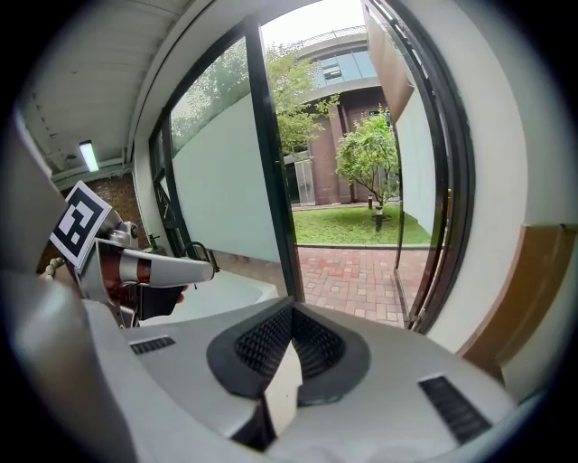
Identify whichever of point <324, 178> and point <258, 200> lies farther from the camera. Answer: Point <324, 178> is farther.
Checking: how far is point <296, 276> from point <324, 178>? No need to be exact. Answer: 23 feet
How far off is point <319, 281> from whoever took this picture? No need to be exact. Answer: About 5 feet.
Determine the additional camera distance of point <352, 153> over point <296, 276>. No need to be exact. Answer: Close to 8 feet.
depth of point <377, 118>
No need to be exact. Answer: Depth: 8 feet.
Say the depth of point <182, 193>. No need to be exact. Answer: I'd say 4 feet.
